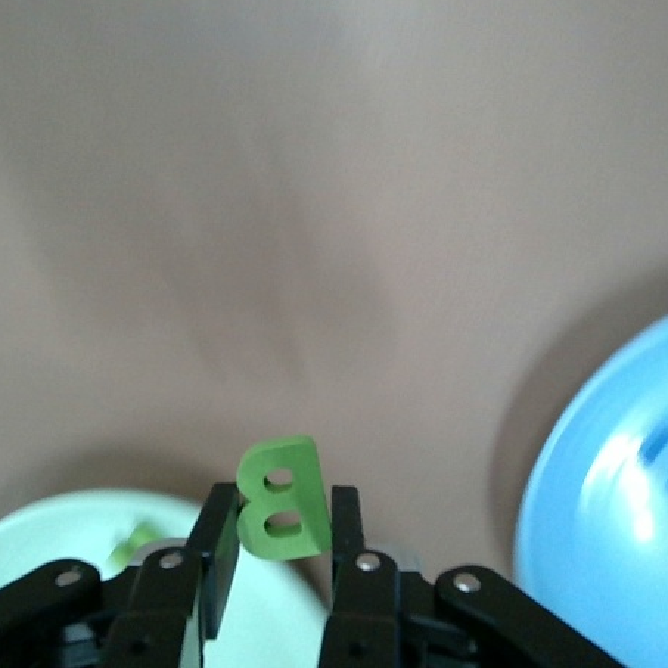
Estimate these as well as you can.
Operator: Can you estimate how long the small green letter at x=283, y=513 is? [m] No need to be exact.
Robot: close to 0.03 metres
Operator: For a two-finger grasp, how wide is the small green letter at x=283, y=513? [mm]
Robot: I'd say 21 millimetres.
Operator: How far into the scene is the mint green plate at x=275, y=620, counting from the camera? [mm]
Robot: Close to 244 millimetres.
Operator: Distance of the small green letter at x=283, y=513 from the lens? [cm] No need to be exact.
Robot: Looks like 15 centimetres.
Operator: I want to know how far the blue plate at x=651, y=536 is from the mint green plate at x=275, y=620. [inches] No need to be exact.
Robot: 6 inches
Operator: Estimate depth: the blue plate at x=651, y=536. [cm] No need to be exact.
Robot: Around 22 centimetres.
